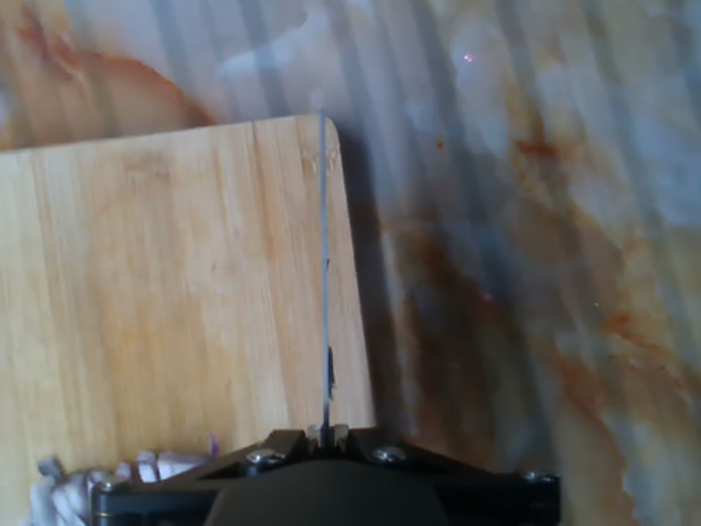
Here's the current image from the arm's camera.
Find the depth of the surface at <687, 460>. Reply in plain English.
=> The estimated depth of the surface at <687, 460> from the camera is 12.9 inches.
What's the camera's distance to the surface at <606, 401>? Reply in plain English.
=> The surface at <606, 401> is at a depth of 12.8 inches.
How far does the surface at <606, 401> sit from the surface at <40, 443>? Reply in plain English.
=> The segment joining the surface at <40, 443> and the surface at <606, 401> has a length of 10.5 inches.
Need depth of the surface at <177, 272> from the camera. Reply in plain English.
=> The range from the camera to the surface at <177, 272> is 11.7 inches.
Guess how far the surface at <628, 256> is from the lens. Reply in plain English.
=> Relative to the camera, the surface at <628, 256> sits at a depth of 12.8 inches.
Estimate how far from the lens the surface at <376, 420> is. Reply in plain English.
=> In this image, the depth of the surface at <376, 420> is roughly 12.0 inches.
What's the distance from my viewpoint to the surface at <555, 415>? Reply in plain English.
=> The distance from the camera to the surface at <555, 415> is 12.8 inches.
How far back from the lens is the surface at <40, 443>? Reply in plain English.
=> The surface at <40, 443> lies at roughly 11.6 inches from the camera.
